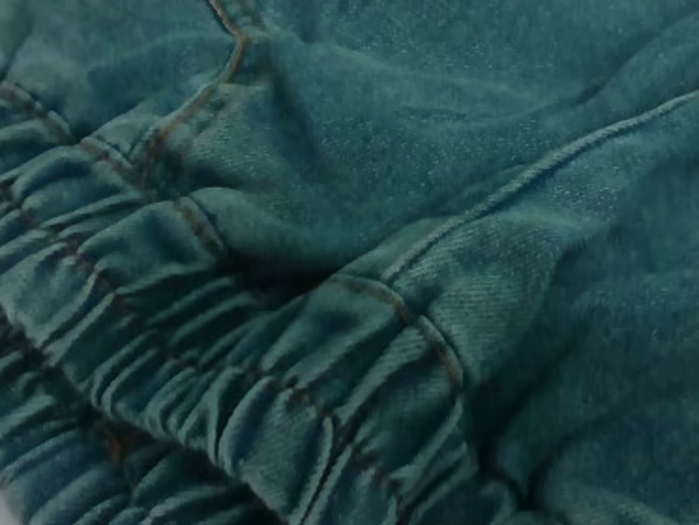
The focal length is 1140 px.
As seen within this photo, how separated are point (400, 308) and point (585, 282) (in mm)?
52

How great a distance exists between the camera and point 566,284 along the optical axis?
0.249m

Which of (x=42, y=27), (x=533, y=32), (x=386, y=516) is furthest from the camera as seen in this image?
(x=533, y=32)

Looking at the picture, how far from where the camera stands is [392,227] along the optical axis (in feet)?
0.799

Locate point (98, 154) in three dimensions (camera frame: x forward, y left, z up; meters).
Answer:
(0.239, 0.053, 0.023)

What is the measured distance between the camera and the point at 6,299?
21.3cm

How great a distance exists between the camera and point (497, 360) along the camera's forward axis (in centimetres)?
23.1

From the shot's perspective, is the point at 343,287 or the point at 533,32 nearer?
the point at 343,287

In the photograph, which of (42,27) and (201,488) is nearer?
(201,488)

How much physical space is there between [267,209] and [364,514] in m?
0.068

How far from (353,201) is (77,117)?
0.206 feet

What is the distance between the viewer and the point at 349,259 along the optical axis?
0.235 m

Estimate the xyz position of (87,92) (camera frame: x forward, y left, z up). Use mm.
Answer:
(254, 59, 38)

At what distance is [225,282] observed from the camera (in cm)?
22.3

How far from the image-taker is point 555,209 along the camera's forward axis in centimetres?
25.4

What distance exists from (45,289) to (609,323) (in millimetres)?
117

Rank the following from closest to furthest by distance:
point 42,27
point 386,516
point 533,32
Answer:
point 386,516 → point 42,27 → point 533,32

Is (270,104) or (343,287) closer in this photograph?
(343,287)

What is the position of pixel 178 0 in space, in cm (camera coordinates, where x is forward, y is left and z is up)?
(28.9, 4.3, 6.6)

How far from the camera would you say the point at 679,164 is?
0.278 metres

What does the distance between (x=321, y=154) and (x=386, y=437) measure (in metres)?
0.070

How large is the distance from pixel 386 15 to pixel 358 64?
33 millimetres

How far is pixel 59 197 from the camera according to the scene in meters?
0.228
